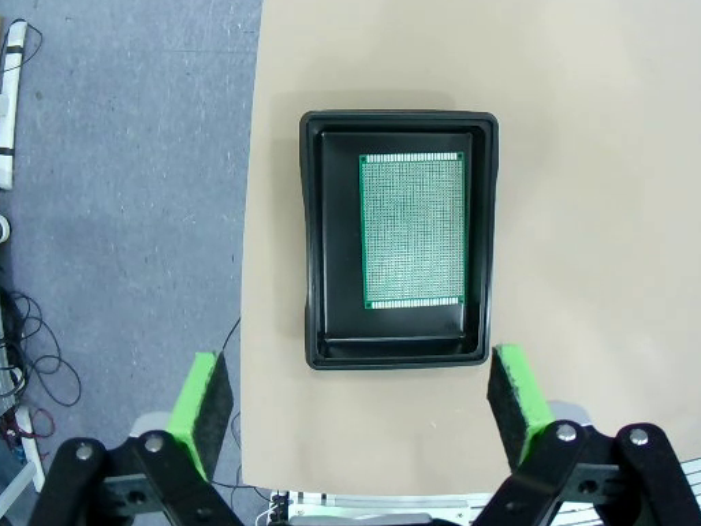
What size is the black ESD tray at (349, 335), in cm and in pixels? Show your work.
Physical size ≈ 18.7 cm
Edge pixels: (399, 111), (399, 366)
Size in pixels = 366 − 111 = 255 px
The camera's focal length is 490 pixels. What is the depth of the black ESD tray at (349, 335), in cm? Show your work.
Distance from the camera = focal length × physical size ÷ size in pixels = 490 × 18.7 ÷ 255 = 35.9 cm
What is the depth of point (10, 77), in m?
1.138
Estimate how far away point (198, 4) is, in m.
1.160
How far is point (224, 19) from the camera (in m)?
1.169
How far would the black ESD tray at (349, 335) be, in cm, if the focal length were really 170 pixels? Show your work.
Distance from the camera = focal length × physical size ÷ size in pixels = 170 × 18.7 ÷ 255 = 12.5 cm
